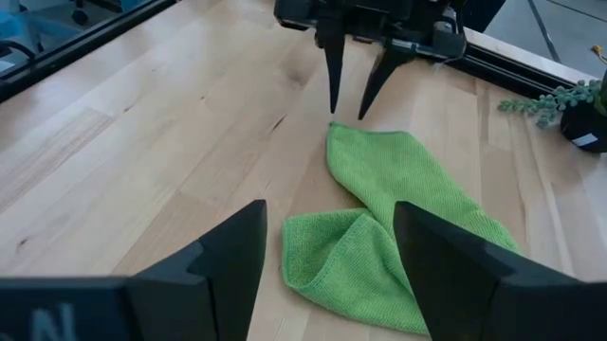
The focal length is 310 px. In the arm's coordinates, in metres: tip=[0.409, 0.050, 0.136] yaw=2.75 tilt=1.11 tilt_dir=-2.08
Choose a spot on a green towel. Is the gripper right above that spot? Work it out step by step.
Green towel: pixel (342, 268)
Going straight down, the gripper lands at: (272, 333)
Offset right in the picture ~ 0.046 m
Offset up in the picture ~ 0.042 m
Picture right, in the arm's axes = (cos(yaw), sin(yaw)) = (cos(2.75), sin(2.75)) = (-0.924, 0.382)
Picture up, in the arm's axes = (-sin(yaw), cos(yaw)) = (-0.382, -0.924)
Move = offset right * picture right + offset up * picture up = 0.046 * (-0.924, 0.382) + 0.042 * (-0.382, -0.924) = (-0.059, -0.021) m
Goal = tip + move = (0.409, 0.050) + (-0.059, -0.021) = (0.350, 0.029) m
Length of the move = sqrt((-0.059)**2 + (-0.021)**2) = 0.063 m
Lined up (within 0.02 m)? 0.063 >= 0.02, so no
